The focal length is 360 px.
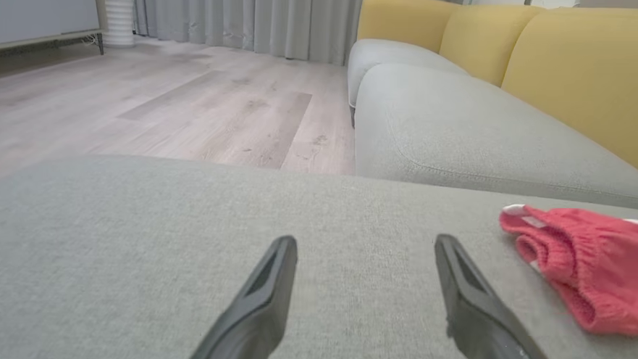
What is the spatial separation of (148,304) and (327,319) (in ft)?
0.336

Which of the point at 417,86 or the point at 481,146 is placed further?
the point at 417,86

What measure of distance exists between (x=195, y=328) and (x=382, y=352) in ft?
0.337

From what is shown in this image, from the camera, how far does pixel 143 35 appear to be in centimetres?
366.1

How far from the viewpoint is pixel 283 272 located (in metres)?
0.091

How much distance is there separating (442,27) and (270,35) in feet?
5.568

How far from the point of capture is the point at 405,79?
1141 millimetres

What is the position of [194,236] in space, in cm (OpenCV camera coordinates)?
(-9.1, 4.2, 27.0)

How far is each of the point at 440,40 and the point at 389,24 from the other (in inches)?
15.79

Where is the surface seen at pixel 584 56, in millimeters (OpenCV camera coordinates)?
(785, -369, 988)

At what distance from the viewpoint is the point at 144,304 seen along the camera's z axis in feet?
0.679

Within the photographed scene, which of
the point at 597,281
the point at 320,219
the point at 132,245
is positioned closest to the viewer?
the point at 597,281

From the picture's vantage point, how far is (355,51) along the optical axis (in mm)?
2294

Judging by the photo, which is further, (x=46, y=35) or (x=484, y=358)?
(x=46, y=35)

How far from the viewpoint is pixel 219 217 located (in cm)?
29.6

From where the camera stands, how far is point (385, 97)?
978 mm

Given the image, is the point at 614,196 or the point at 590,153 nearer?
the point at 614,196

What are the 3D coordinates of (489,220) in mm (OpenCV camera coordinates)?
(164, 39, 321)

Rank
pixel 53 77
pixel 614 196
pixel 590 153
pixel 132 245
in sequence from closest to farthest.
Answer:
pixel 132 245
pixel 614 196
pixel 590 153
pixel 53 77

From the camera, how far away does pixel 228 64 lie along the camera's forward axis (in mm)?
2962

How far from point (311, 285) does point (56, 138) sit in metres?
1.464

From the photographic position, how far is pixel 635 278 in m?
0.201

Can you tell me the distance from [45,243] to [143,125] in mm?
1413
